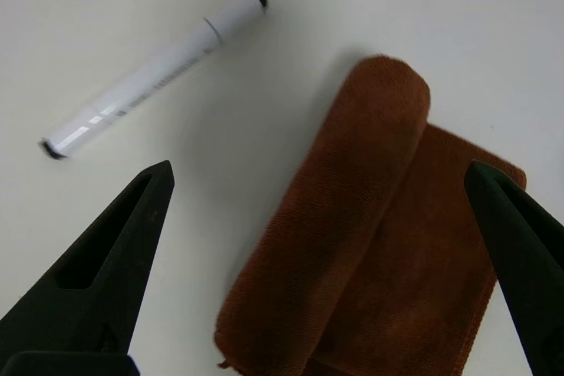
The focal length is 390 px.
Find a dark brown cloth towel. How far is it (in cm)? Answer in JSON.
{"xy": [350, 314], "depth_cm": 19.2}
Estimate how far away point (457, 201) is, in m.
0.207
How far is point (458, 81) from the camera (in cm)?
24.7
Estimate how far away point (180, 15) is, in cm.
24.0
